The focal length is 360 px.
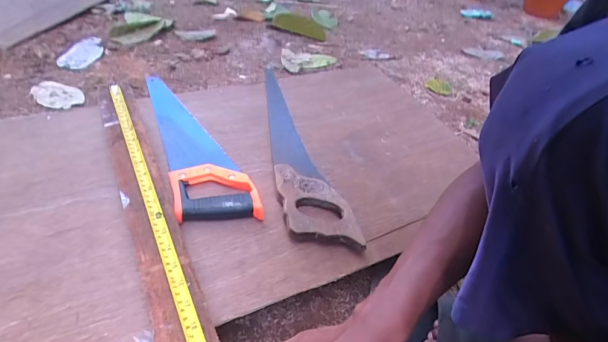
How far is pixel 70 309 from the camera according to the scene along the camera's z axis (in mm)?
410

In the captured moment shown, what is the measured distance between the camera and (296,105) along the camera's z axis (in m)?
0.75

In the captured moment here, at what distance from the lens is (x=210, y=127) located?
2.184 feet

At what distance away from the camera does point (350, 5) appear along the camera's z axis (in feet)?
5.32

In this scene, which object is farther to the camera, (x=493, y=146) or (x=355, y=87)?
(x=355, y=87)

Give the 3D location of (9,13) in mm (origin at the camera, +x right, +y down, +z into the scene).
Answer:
(-982, -527, 1201)

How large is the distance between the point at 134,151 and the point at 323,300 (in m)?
0.35

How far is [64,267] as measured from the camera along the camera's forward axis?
44.7 centimetres

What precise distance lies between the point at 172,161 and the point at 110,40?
28.57 inches

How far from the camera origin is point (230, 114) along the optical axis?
711 mm

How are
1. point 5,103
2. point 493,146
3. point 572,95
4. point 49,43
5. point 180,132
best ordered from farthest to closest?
1. point 49,43
2. point 5,103
3. point 180,132
4. point 493,146
5. point 572,95

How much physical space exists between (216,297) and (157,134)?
326 mm

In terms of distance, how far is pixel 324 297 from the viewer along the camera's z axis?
0.53m

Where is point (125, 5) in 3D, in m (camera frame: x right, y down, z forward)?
(-0.659, -0.610, 1.325)

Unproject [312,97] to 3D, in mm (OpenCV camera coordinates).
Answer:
(19, -161, 782)

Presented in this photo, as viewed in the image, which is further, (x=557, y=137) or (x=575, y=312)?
(x=575, y=312)

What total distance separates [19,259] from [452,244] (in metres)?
0.52

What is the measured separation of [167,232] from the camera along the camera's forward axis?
0.45 m

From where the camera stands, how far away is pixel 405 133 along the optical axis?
0.72m

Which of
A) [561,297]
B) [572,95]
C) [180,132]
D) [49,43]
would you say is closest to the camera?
[572,95]

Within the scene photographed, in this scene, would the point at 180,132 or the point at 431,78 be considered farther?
the point at 431,78

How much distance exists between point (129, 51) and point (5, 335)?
36.00 inches

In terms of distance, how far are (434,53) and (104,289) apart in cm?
125.1
